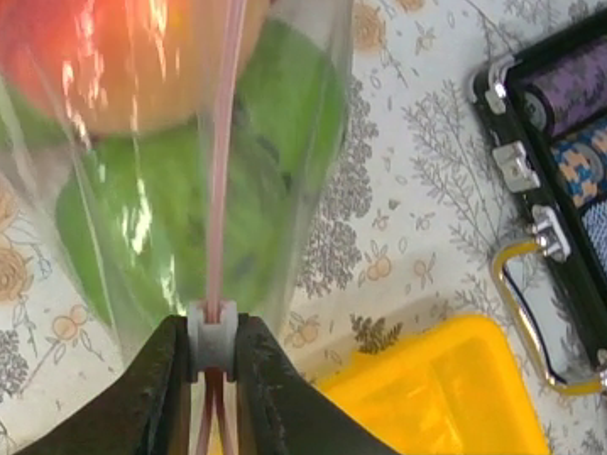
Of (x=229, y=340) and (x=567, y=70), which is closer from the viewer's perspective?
(x=229, y=340)

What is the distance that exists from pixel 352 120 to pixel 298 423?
0.358 meters

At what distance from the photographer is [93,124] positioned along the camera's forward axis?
160 mm

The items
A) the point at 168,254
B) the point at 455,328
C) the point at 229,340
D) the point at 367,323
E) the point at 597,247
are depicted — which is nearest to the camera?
the point at 229,340

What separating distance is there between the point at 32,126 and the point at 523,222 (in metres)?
0.366

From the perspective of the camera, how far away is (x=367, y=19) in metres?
0.442

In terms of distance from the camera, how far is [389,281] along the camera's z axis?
43.8cm

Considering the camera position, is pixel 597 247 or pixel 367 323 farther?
pixel 597 247

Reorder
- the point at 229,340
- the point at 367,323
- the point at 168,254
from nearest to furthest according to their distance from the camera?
the point at 229,340 < the point at 168,254 < the point at 367,323

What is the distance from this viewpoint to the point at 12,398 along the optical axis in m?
0.353

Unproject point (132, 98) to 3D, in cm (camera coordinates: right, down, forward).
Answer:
(-3.8, -2.8, 15.7)

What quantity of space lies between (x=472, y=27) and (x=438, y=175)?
0.096 m

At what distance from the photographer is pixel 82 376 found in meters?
0.367

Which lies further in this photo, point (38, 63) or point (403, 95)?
point (403, 95)

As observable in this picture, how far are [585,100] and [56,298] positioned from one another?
1.040 feet

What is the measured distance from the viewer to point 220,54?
0.146 m

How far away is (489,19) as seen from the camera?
0.475 m

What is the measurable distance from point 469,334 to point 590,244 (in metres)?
0.109

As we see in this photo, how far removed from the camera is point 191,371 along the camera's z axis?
132 mm

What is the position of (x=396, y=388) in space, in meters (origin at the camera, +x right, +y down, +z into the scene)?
(0.052, 0.093, 0.431)

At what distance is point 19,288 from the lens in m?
0.358

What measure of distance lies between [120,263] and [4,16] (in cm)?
6.4

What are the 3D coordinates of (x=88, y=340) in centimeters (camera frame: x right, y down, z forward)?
(-11.2, 5.9, 37.0)
